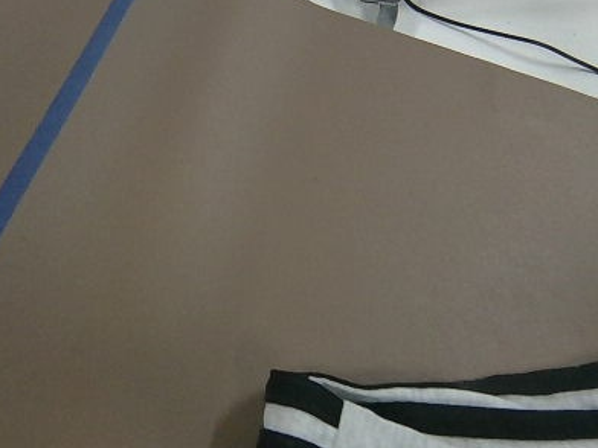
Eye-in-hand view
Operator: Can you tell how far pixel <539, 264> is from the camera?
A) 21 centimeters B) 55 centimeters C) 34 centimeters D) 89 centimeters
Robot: C
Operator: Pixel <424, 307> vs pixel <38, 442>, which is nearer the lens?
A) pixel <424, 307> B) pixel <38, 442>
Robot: B
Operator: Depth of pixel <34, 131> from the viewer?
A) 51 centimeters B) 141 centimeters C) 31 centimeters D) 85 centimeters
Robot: C
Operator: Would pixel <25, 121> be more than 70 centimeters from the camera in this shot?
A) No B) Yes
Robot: A
